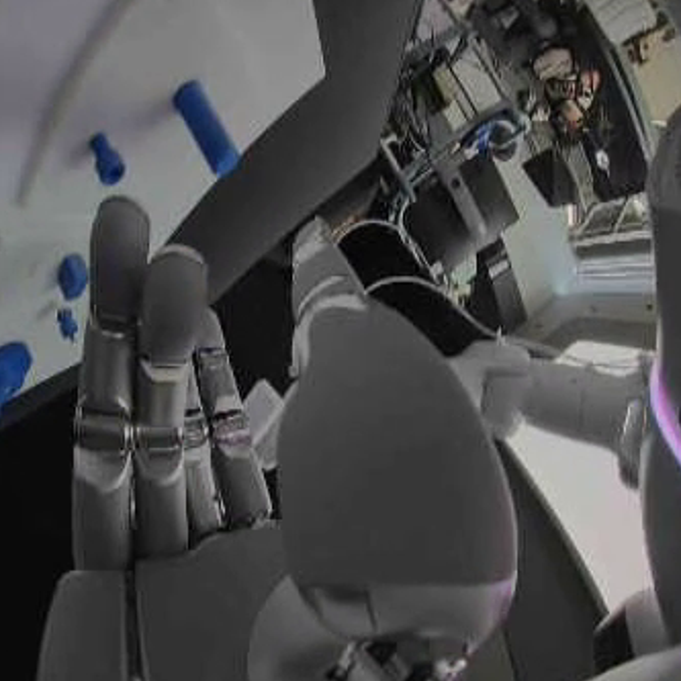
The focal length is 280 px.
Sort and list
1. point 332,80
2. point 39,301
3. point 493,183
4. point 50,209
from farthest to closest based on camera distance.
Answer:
point 493,183 → point 332,80 → point 39,301 → point 50,209

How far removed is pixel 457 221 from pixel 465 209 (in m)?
0.06

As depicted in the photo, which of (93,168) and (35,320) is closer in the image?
(93,168)

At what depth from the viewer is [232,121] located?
6.27 inches

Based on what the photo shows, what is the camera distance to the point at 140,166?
12.1 centimetres

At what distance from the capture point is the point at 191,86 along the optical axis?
100mm

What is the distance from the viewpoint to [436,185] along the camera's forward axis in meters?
1.27

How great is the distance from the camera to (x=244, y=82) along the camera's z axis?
135 mm

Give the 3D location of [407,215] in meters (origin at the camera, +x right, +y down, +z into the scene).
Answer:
(0.342, -0.482, 1.304)

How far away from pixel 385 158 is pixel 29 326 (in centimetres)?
120.3

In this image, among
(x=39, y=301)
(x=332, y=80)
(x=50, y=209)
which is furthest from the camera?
(x=332, y=80)

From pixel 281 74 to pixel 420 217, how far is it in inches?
48.75

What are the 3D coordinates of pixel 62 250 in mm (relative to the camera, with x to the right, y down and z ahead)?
(-166, -50, 107)

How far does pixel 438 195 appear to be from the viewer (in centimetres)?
123.8

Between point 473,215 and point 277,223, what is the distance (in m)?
1.00

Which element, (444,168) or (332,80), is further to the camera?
(444,168)

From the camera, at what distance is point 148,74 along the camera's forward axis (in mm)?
79

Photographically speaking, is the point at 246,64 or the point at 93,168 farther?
the point at 246,64

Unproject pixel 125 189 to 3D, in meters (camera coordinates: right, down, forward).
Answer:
(-0.125, -0.079, 0.124)

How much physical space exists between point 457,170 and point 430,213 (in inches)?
8.02

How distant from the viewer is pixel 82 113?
0.06 meters

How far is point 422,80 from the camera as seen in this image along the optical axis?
1.02 metres

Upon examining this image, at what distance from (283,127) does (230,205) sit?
0.10m
